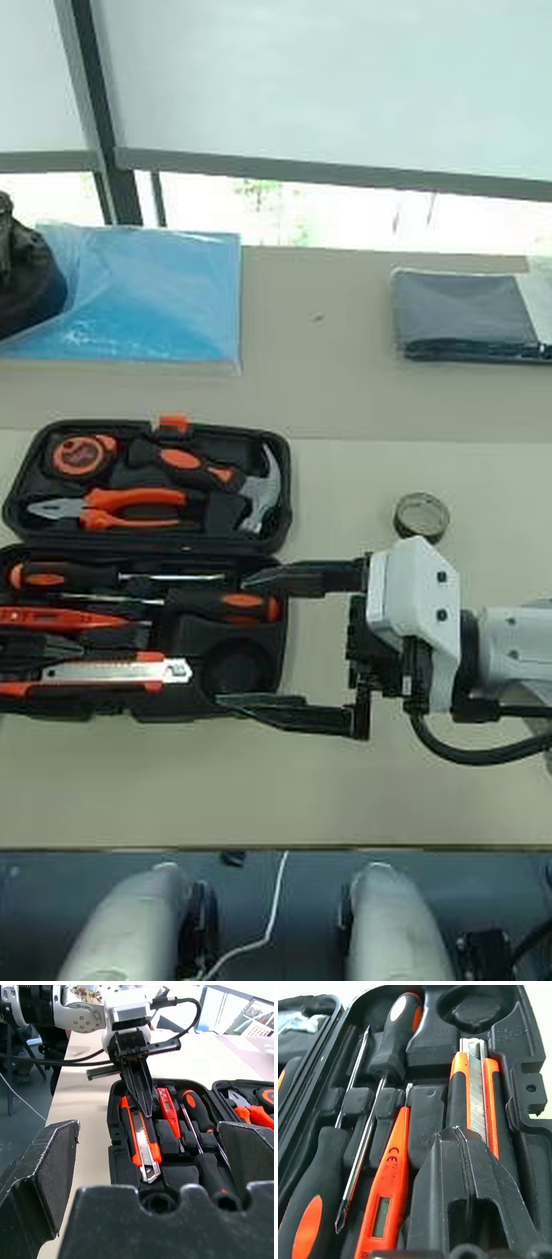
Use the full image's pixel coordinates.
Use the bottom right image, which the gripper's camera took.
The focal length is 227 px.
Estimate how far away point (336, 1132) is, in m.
0.126
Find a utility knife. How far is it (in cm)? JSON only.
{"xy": [474, 1087], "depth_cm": 12.7}
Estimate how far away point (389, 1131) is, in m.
0.124
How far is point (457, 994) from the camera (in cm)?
17.9
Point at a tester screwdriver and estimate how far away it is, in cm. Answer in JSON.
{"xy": [387, 1196], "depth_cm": 10.4}
